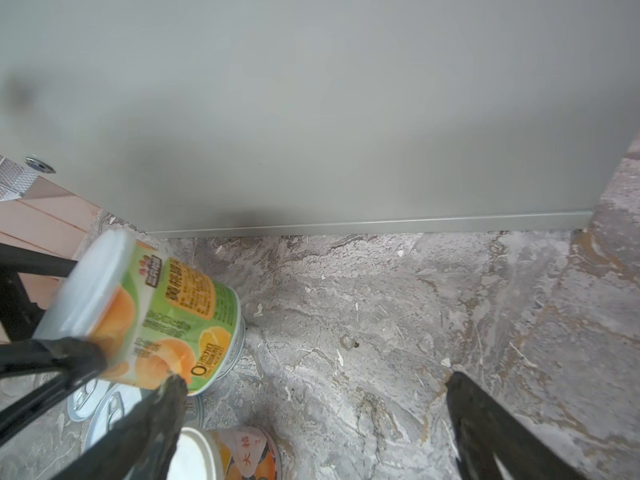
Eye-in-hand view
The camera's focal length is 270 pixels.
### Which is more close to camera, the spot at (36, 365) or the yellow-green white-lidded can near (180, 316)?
Looks like the spot at (36, 365).

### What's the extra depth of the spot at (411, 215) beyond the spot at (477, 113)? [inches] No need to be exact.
by 4 inches

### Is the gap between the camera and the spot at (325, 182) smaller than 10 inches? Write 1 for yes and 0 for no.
1

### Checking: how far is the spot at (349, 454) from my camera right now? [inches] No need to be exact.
The depth is 8 inches.

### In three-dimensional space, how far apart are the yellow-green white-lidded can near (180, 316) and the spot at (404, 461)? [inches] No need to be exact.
Around 7 inches.

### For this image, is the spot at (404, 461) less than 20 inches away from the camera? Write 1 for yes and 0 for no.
1

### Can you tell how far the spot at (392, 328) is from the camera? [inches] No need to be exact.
The depth is 9 inches.

